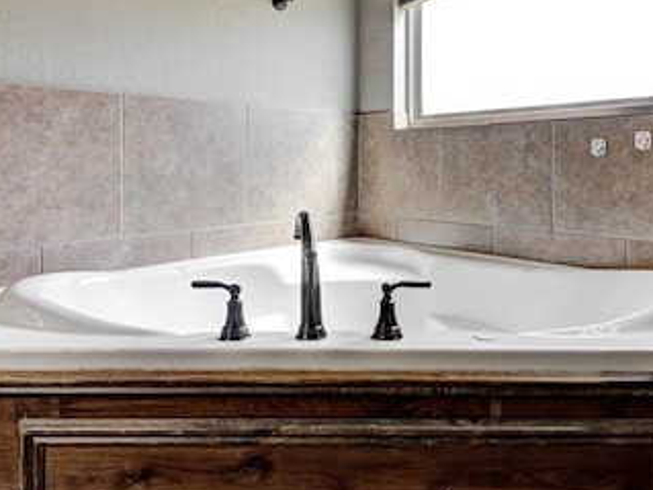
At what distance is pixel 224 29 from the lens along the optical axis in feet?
7.08

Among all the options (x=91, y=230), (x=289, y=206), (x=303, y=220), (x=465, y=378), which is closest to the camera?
(x=465, y=378)

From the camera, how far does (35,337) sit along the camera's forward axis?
3.99 feet

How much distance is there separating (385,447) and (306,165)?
146 centimetres

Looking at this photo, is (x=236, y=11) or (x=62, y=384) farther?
(x=236, y=11)

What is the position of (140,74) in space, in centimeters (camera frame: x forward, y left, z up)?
(197, 58, 54)

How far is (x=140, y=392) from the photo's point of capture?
1.13 m

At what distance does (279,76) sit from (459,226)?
86 cm

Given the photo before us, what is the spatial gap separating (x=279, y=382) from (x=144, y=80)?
1244 millimetres

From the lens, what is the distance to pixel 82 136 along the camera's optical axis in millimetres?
1855

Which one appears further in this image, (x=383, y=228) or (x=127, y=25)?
(x=383, y=228)

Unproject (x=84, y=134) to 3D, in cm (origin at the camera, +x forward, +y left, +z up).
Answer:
(186, 71, 33)

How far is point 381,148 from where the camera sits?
252cm

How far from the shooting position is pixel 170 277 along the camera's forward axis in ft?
6.34

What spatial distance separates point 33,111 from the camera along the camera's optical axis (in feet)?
5.77

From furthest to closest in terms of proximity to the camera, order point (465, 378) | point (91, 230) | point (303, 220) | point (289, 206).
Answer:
point (289, 206), point (91, 230), point (303, 220), point (465, 378)

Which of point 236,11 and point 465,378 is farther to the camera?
point 236,11

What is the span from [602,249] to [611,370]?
2.75 ft

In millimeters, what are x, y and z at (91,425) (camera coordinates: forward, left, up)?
(1146, 406, -306)

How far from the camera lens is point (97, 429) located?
115 centimetres

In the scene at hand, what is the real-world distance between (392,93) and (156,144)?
3.13 ft

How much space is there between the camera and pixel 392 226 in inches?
98.3

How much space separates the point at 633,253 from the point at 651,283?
0.83 feet
